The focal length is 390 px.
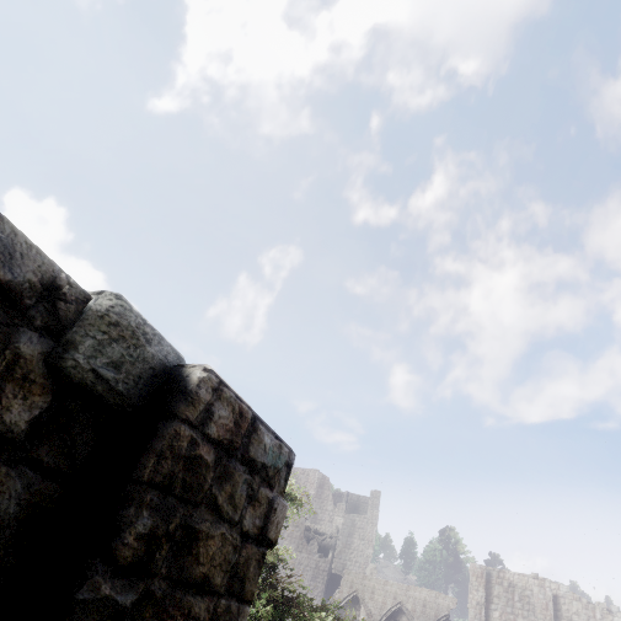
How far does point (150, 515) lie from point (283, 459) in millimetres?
1212

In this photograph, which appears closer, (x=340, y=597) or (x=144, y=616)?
(x=144, y=616)

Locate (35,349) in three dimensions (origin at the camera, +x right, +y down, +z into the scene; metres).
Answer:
(-1.16, 0.18, 1.76)

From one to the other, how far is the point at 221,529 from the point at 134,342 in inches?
46.5

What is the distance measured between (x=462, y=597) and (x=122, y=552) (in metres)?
86.7

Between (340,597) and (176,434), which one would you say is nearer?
(176,434)

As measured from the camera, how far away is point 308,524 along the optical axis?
52352 millimetres

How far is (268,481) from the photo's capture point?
2.72 meters

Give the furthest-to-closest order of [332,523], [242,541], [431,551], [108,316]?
[431,551] > [332,523] > [242,541] > [108,316]

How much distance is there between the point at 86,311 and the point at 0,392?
475 millimetres

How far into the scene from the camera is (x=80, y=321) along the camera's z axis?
191 cm

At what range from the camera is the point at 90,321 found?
194 centimetres

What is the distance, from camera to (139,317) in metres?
2.15

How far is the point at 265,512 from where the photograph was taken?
2.66 metres

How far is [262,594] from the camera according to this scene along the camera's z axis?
7.30 m

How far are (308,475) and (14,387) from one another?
6398 cm

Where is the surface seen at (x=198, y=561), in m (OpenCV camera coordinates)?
(-0.59, 1.35, 2.09)

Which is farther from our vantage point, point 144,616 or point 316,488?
point 316,488

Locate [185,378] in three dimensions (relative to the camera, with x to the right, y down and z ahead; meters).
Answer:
(-0.69, 0.39, 2.24)

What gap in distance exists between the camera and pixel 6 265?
1.70 metres

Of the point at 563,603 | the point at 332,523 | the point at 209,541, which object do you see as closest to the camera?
the point at 209,541

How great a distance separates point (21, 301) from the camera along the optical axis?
1736 millimetres

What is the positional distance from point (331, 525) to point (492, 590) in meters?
28.5
